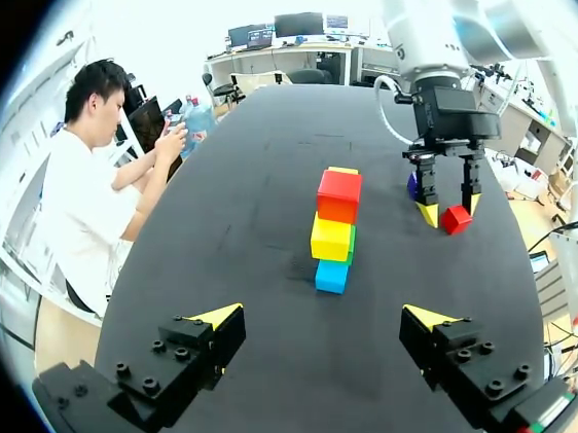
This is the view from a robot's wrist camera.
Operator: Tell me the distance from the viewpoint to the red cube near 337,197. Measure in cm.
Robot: 15.6 cm.
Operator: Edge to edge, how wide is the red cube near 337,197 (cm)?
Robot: 3.0 cm.
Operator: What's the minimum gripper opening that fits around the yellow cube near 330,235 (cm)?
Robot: 3.0 cm.
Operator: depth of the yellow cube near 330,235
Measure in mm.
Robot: 171 mm.
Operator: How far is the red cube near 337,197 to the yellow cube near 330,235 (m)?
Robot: 0.031 m.
